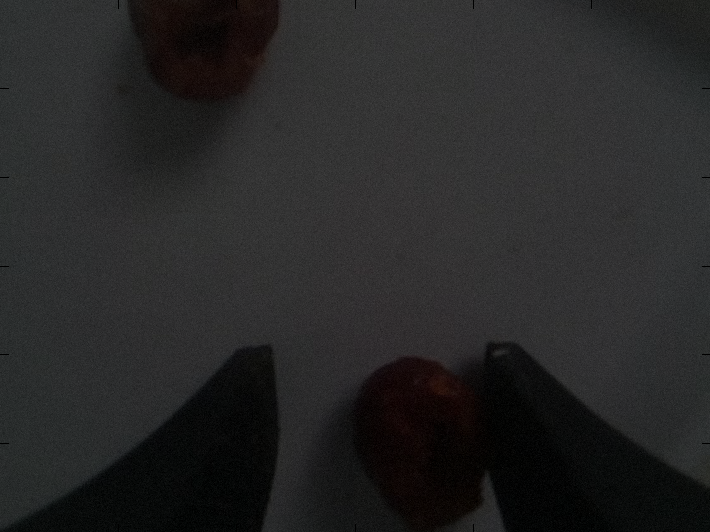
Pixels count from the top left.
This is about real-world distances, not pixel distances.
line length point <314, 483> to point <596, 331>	0.066 m
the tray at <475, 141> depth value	0.115 m
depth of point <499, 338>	0.125 m
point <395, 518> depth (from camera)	0.136 m
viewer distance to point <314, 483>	0.134 m
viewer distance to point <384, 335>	0.125 m
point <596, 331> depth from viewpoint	0.124 m
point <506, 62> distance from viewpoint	0.111 m
